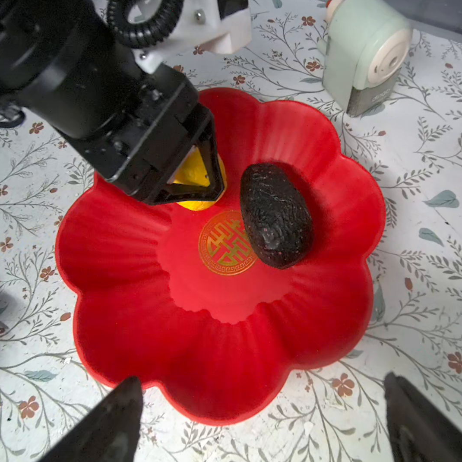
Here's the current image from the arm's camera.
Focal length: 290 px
[request] Cutting away the image from the top down, is the dark bumpy oval fruit at pixel (273, 205) gone before the pale green sharpener? Answer in JSON.
[reply] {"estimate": "no"}
[request] If fog creeps into the image from the bottom edge, which of the dark bumpy oval fruit at pixel (273, 205) or the pale green sharpener is swallowed first? Answer in JSON.
[reply] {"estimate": "the dark bumpy oval fruit"}
[request] If this photo were printed across a two-page spread, which page would the pale green sharpener be on, right or left? Answer in JSON.
[reply] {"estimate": "right"}
[request] Would a robot that believes the dark bumpy oval fruit at pixel (273, 205) is further left than the pale green sharpener in this view be mistaken? Answer in JSON.
[reply] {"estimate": "no"}
